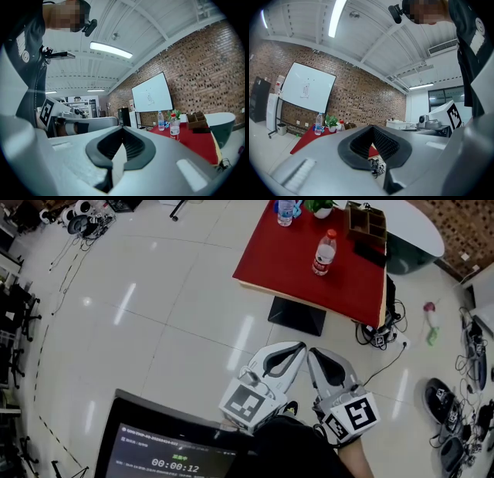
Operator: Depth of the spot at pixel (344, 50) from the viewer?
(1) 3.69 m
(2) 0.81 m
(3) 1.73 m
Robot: (3) 1.73 m
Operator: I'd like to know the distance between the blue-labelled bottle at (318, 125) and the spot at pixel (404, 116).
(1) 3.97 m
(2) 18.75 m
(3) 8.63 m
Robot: (1) 3.97 m
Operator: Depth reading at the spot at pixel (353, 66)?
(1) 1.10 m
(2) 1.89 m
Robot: (2) 1.89 m
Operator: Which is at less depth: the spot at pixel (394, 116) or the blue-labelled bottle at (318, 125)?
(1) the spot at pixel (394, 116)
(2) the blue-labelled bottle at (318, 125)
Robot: (2) the blue-labelled bottle at (318, 125)
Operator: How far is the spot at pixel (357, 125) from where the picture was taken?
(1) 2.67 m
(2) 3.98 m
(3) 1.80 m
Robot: (3) 1.80 m
